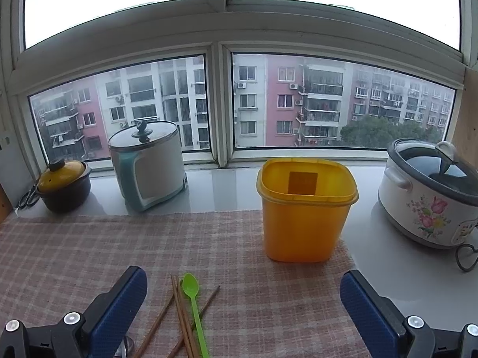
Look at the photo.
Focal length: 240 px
Taking depth into account, the yellow bin near 308,197 and the green plastic spoon near 190,283 are 0.21 m apart.
The depth of the yellow bin near 308,197 is 0.30 m.
Along its longest axis, the yellow bin near 308,197 measures 0.17 m.
From the lens, the green plastic spoon near 190,283 is about 0.35 m away.
